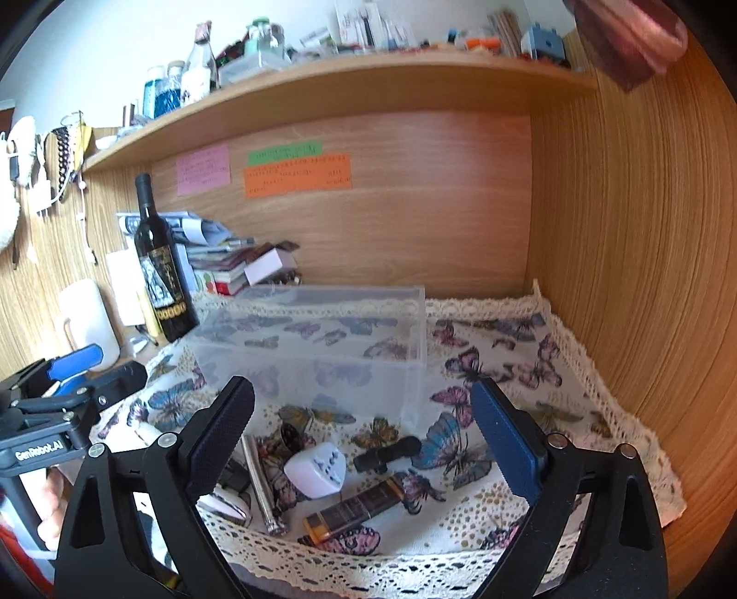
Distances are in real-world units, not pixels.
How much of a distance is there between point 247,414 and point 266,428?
0.181 metres

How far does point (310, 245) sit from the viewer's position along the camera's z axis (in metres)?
0.513

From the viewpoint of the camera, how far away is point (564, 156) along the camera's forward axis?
0.270 m

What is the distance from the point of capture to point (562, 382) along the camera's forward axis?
27.0cm

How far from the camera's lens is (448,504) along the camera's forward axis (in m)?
0.159

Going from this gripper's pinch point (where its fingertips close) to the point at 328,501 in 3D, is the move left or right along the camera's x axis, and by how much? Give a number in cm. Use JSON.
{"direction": "left", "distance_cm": 2.7}

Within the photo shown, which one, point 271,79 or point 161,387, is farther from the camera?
point 161,387

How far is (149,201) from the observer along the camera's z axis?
13.22 inches

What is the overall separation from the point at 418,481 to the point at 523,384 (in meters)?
0.169

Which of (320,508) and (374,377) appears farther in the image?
(374,377)

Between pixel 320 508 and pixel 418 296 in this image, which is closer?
pixel 320 508

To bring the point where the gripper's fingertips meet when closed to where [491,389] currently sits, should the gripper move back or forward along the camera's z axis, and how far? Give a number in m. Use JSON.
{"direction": "back", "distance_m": 0.034}

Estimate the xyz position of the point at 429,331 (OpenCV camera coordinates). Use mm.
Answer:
(96, 38, 398)

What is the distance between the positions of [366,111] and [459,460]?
0.484m

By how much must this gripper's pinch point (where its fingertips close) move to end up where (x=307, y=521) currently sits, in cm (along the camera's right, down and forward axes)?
(-3.9, 11.5, 2.6)

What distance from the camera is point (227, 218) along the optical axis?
511 millimetres

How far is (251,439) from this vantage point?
0.744 feet

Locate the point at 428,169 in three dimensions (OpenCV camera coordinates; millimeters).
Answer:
(110, -225, 424)

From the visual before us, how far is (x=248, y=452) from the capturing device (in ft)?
0.694

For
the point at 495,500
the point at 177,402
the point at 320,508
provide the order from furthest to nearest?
the point at 177,402, the point at 320,508, the point at 495,500

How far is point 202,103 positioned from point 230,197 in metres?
0.279

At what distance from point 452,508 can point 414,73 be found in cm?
38.0

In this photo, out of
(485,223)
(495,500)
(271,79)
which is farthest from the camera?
(485,223)

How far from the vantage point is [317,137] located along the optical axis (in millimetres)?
422

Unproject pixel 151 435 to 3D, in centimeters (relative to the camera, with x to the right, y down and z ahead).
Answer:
(-19.1, 11.9, 18.7)

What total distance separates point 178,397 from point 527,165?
2.056 feet

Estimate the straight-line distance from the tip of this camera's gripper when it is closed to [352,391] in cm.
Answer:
13.1
